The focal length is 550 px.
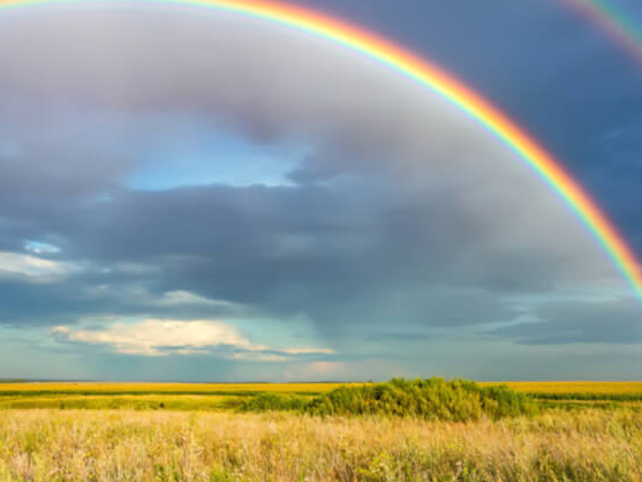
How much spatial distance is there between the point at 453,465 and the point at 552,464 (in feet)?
4.22

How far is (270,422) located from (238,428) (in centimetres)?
163

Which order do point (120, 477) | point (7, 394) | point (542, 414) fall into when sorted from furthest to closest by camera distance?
point (7, 394), point (542, 414), point (120, 477)

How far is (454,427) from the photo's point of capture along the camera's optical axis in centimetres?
1338

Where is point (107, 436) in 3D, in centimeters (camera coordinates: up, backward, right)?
(-433, -1172, -472)

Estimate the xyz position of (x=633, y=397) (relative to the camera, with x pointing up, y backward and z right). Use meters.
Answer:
(-13.58, -50.17, 26.58)

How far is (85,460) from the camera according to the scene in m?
7.85

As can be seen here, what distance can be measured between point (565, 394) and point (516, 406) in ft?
134

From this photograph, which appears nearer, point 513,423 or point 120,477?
point 120,477

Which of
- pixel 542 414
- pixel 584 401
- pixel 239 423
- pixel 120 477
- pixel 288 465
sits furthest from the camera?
pixel 584 401

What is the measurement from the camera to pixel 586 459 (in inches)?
295

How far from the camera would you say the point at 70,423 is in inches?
577

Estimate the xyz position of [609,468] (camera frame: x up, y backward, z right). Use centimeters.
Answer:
(-265, -672, 329)

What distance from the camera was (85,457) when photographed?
8.20 meters

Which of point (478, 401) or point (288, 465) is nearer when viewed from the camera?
point (288, 465)

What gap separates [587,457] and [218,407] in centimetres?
3884

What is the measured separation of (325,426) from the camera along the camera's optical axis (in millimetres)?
12769

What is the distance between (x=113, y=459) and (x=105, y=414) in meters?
14.6

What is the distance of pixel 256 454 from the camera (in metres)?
8.30

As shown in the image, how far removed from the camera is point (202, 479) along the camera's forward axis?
6.46m

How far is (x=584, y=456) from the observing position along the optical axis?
7647 mm

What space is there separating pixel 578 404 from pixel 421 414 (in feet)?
69.6

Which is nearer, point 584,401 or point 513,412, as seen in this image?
point 513,412
